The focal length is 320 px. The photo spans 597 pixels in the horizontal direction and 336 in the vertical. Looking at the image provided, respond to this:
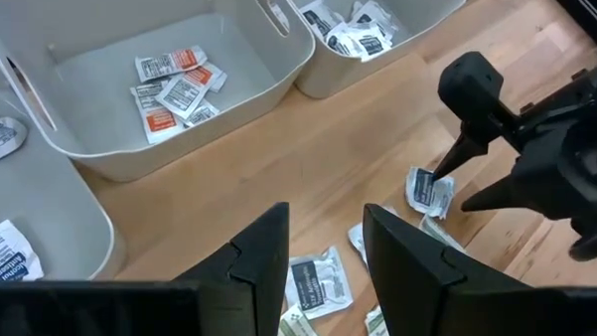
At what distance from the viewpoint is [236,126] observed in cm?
29.3

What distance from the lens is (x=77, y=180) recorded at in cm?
24.6

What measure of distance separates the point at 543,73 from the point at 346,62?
36.4cm

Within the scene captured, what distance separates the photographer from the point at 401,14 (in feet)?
1.287

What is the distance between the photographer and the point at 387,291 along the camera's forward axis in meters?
0.084

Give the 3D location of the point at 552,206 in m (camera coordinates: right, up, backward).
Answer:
(0.166, -0.025, -0.208)

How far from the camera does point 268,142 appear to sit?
0.303 meters

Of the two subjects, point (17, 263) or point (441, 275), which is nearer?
point (441, 275)

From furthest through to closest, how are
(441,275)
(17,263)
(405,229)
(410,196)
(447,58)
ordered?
(447,58) → (410,196) → (17,263) → (405,229) → (441,275)

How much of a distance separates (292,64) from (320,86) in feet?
0.127

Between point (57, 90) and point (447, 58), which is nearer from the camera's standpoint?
point (57, 90)

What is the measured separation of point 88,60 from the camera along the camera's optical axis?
0.278 metres

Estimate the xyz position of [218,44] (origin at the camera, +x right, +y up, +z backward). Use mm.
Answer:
(-80, 124, -321)

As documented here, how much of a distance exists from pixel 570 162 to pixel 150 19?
346 mm

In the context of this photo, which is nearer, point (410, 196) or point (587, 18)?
point (410, 196)

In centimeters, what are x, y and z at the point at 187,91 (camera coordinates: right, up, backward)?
(-10.0, 6.8, -28.9)

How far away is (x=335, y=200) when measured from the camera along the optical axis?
0.302 meters

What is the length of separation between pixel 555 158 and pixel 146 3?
0.332 meters

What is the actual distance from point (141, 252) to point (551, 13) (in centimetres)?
66.7

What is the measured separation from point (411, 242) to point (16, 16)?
28.6 cm

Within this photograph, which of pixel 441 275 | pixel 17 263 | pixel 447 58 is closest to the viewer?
pixel 441 275

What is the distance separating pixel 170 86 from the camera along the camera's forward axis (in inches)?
11.26

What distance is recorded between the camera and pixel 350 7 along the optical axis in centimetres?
38.1
